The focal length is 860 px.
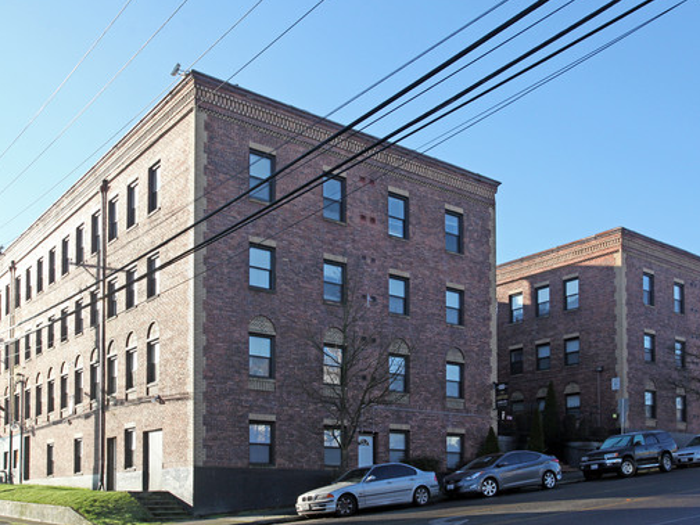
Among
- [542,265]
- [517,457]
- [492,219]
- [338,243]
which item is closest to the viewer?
[517,457]

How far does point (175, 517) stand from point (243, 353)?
18.7 ft

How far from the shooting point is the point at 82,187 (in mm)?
38755

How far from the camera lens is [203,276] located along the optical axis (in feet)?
93.3

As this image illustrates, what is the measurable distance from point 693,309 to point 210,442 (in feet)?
104

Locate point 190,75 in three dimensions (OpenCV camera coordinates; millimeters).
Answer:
(-5396, -6336, 29394)

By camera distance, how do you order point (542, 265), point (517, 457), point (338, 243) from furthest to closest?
point (542, 265) > point (338, 243) > point (517, 457)

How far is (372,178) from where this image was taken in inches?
1330

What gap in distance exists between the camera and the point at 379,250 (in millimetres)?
33624

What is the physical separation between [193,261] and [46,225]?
58.7 feet

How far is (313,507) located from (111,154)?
18.4 metres

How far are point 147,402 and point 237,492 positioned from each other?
5.18 meters

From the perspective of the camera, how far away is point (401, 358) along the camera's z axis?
33777mm

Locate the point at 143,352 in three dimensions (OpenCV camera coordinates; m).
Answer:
(-7.54, 3.29, 31.52)

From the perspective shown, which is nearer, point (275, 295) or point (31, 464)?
point (275, 295)

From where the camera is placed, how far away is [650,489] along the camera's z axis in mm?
22904

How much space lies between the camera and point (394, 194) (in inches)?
1369

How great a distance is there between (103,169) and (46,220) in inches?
333

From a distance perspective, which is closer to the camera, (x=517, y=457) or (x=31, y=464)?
(x=517, y=457)

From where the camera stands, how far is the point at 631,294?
43.9 meters

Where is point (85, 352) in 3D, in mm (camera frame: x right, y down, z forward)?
(-11359, 3870, 37109)

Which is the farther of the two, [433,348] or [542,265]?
[542,265]

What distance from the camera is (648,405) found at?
145 ft
